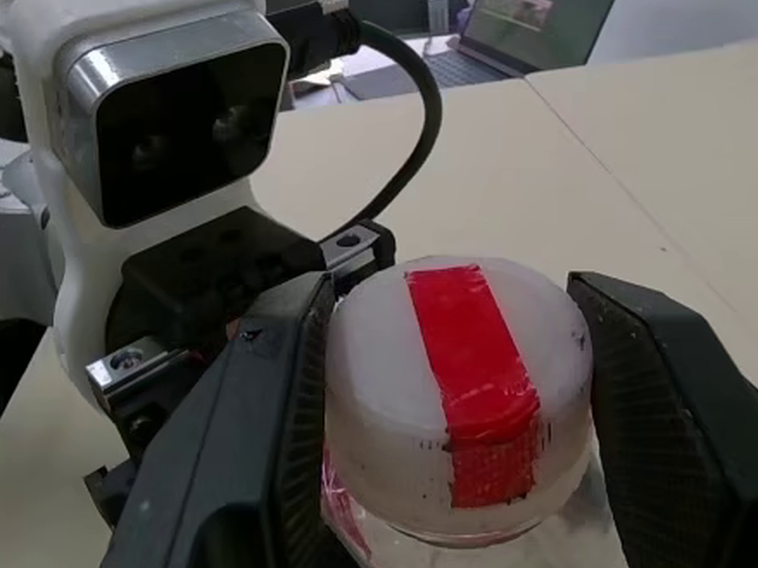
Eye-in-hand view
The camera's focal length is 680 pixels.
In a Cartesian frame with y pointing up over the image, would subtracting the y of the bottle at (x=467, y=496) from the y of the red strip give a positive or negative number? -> Positive
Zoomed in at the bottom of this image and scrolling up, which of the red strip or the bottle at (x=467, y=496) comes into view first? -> The bottle
